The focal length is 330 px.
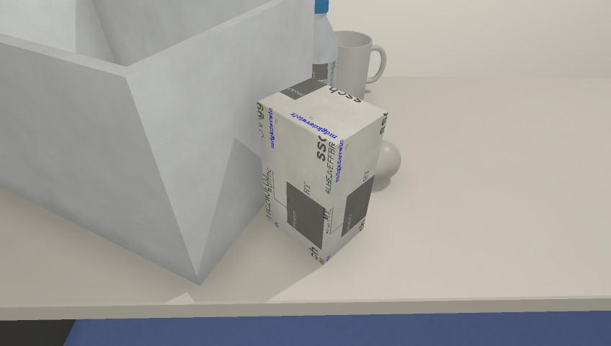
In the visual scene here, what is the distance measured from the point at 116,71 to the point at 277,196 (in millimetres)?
196

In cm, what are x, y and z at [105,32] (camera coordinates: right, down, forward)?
(-32.6, -22.9, 53.6)

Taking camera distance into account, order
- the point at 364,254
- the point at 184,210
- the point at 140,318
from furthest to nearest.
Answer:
the point at 140,318 > the point at 364,254 > the point at 184,210

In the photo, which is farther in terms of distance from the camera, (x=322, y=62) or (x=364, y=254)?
(x=322, y=62)

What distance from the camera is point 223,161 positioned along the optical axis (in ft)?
0.979

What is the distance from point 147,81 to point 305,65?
0.784 ft

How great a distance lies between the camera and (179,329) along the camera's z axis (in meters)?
0.910

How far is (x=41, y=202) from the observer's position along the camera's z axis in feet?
1.282

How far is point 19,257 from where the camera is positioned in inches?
13.69

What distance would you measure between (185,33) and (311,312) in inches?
15.92

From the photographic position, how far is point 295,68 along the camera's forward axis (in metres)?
0.379

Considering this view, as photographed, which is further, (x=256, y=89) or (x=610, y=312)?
(x=610, y=312)

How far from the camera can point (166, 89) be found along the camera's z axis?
0.213 metres

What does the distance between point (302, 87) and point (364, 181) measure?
0.107m

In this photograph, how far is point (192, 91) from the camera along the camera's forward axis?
0.236 meters

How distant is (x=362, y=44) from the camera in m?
0.595

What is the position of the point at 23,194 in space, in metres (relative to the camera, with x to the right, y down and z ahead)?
(-0.347, 0.027, 0.405)
